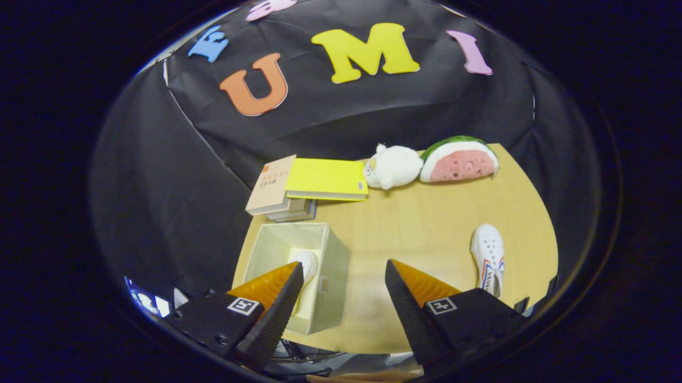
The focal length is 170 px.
Quick one: depth of the white plush toy? Don't use digits. nineteen inches
Where in the image can you see the watermelon-slice cushion? (459, 159)
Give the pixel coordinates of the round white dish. round white dish not found
Locate the open box with one point. (333, 266)
